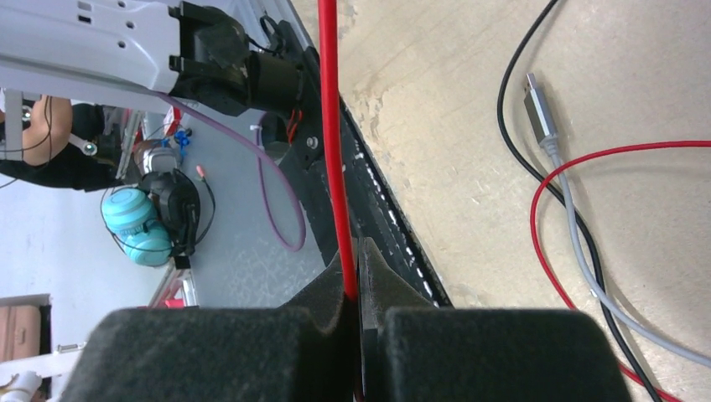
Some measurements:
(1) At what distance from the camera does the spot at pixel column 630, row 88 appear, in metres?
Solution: 0.204 m
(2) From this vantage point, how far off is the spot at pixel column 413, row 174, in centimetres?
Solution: 32.0 cm
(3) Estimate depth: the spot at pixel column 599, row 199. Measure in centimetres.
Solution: 21.5 cm
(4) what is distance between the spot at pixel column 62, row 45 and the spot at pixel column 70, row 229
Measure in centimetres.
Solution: 254.1 cm
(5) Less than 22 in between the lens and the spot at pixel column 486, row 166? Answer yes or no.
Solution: yes
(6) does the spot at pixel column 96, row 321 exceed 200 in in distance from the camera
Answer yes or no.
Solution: no
